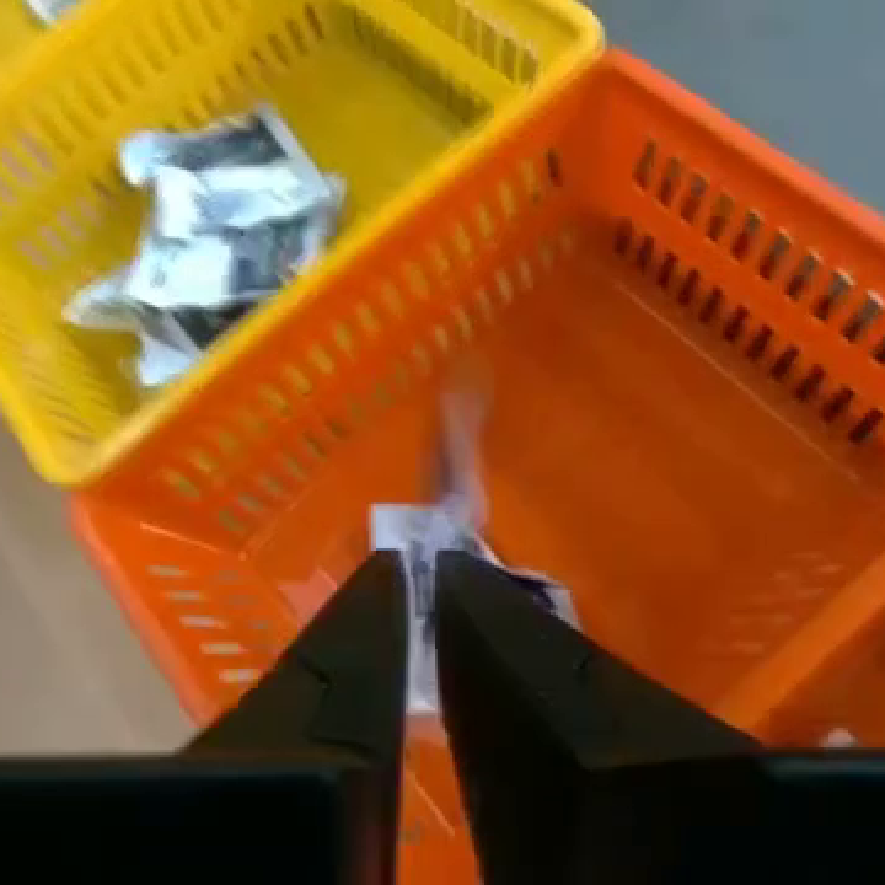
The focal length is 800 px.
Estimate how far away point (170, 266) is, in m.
0.216
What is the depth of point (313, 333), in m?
0.173
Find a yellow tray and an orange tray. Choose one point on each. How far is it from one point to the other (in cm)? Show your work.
Yellow tray: at (394, 77), depth ~ 24.5 cm
Orange tray: at (782, 394), depth ~ 18.6 cm
Gap across the image ~ 13.5 cm
Depth gap = 24.5 - 18.6 = 5.9 cm
Total distance = sqrt(gap across the image**2 + depth gap**2) = sqrt(13.5**2 + 5.9**2) = 14.7 cm
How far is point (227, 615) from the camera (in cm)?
17.3
